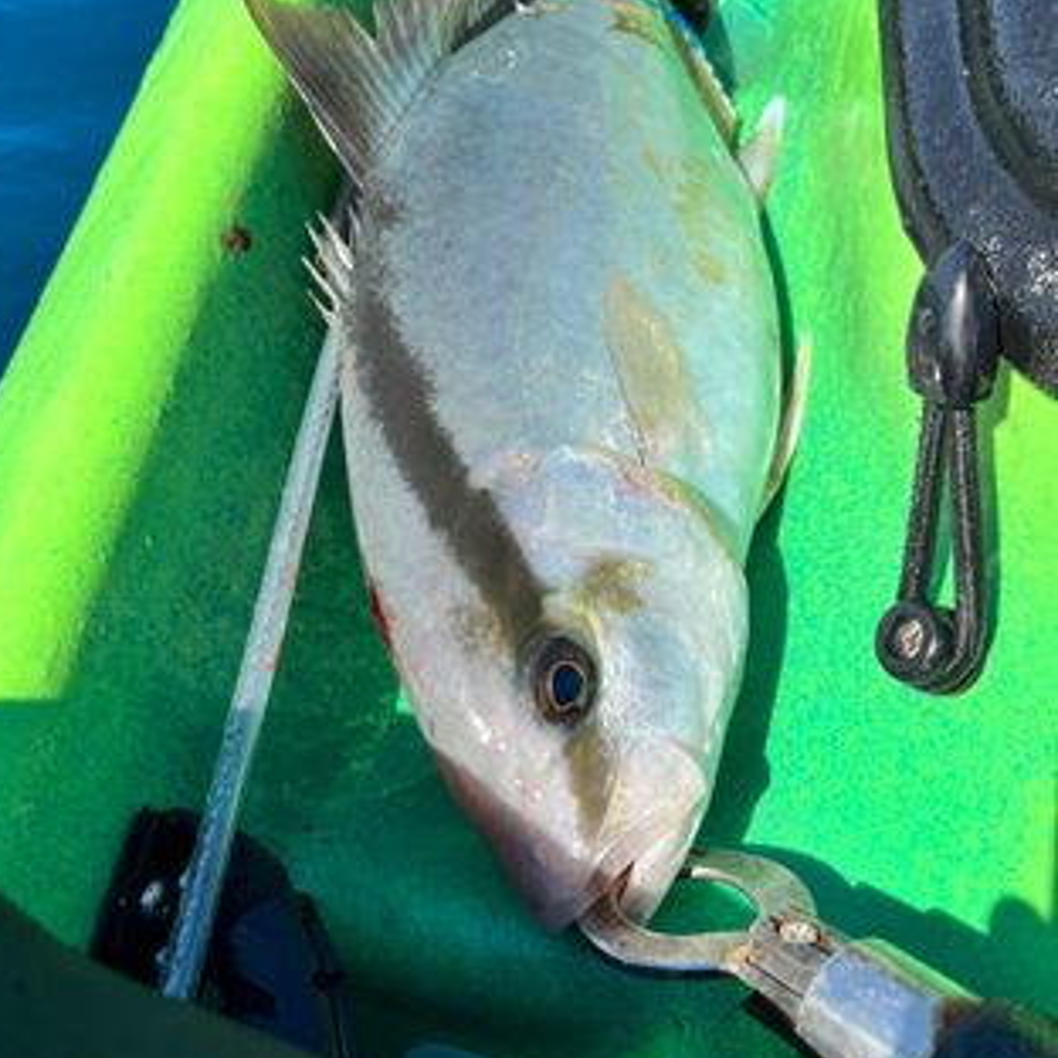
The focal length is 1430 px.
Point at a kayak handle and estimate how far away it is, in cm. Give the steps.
Position in the image: (954, 449)
Opposite edges: (930, 690), (961, 242)
Span in pixels = √((961 − 930)² + (690 − 242)²) = 449 px
Real span ≈ 19.6 cm
Depth = focal length × real span ÷ span in pixels = 1430 × 19.6 ÷ 449 = 62.4 cm
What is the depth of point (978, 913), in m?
0.628
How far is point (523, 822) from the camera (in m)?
0.634
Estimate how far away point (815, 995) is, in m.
0.524
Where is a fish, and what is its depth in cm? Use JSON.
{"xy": [551, 388], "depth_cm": 71.9}
